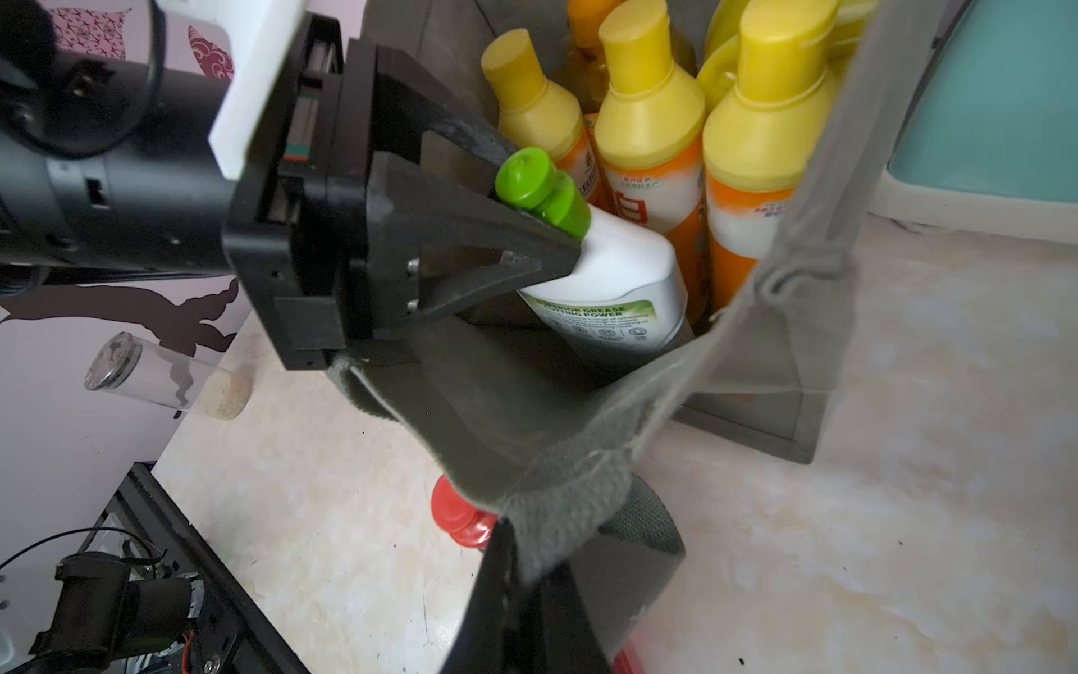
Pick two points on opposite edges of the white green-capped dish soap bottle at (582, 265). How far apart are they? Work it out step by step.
Physical size ≈ 6.0 cm
Edges: (536, 314), (626, 221)
Size in the image = √((626 − 536)² + (314 − 221)²) = 129 px
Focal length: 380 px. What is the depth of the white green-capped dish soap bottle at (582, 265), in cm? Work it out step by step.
Distance = focal length × physical size / size in the image = 380 × 6.0 / 129 = 17.7 cm
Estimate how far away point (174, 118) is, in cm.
10.5
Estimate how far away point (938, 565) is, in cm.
22.1
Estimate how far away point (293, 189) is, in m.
0.098
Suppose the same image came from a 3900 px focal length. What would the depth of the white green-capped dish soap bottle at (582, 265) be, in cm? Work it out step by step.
Distance = focal length × physical size / size in the image = 3900 × 6.0 / 129 = 181.4 cm
